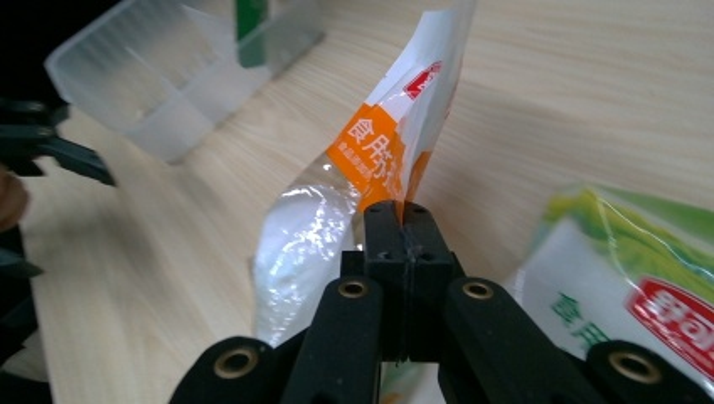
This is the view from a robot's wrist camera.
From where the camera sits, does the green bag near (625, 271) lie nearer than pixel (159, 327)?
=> yes
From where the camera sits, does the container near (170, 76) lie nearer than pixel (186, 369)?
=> no
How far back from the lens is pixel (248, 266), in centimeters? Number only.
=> 24.7
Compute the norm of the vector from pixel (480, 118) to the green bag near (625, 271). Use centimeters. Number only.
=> 14.2
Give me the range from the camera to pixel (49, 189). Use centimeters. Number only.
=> 40.3
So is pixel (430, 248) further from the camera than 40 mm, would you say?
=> yes
